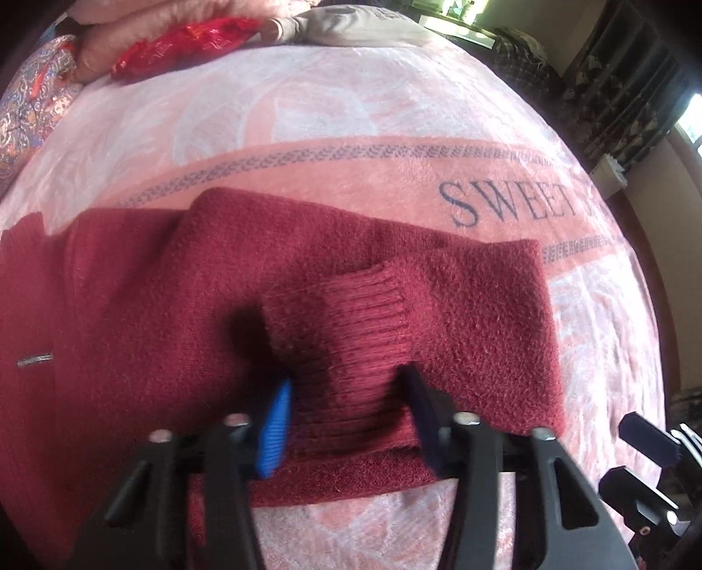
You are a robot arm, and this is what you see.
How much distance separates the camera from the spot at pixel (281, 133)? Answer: about 17.4 centimeters
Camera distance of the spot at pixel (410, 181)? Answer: about 17.3 centimeters
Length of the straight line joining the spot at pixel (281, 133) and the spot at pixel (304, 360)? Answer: about 16.9 centimeters
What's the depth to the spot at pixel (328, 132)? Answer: about 18.0 centimeters
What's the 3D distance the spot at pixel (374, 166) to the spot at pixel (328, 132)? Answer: about 4.9 centimeters
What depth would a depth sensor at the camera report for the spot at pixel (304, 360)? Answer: about 10.5 centimeters
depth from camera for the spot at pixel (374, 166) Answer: about 17.3 centimeters
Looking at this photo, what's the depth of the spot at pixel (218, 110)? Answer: about 18.1 centimeters
